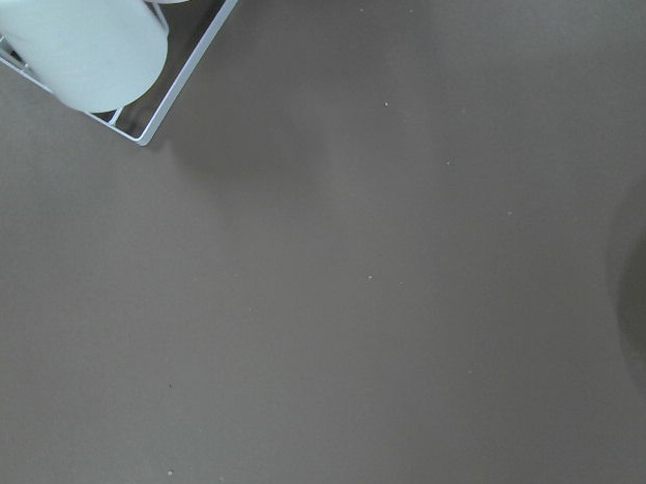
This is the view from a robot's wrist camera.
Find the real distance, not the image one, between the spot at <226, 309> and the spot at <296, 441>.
11.1 cm
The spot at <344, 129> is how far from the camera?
38.0 cm
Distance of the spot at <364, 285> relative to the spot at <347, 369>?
6.4 cm
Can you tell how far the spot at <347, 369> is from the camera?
36.2 cm
